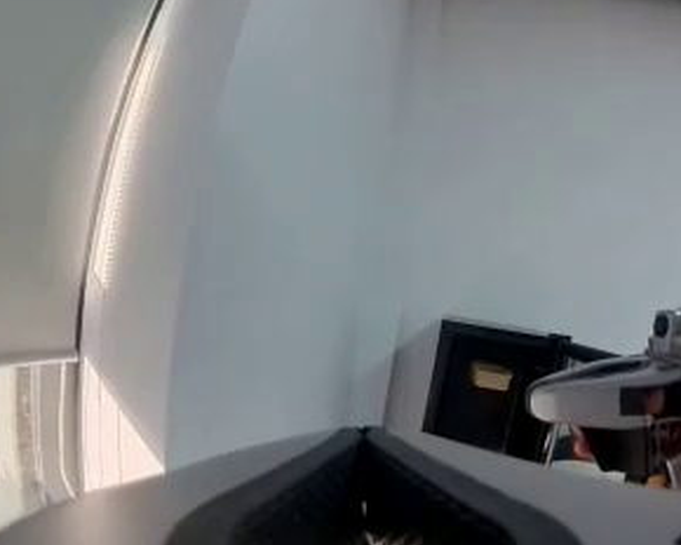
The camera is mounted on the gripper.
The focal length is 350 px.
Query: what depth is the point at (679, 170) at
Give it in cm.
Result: Maybe 110.8 cm.
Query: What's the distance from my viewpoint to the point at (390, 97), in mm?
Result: Roughly 1432 mm from the viewpoint.
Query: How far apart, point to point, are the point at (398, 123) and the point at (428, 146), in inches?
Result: Estimated: 7.0 in.
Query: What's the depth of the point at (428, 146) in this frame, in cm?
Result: 146.5 cm, roughly.
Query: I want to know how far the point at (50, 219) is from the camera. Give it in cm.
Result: The camera is 47.1 cm from the point at (50, 219).
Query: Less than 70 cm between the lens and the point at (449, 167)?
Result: no
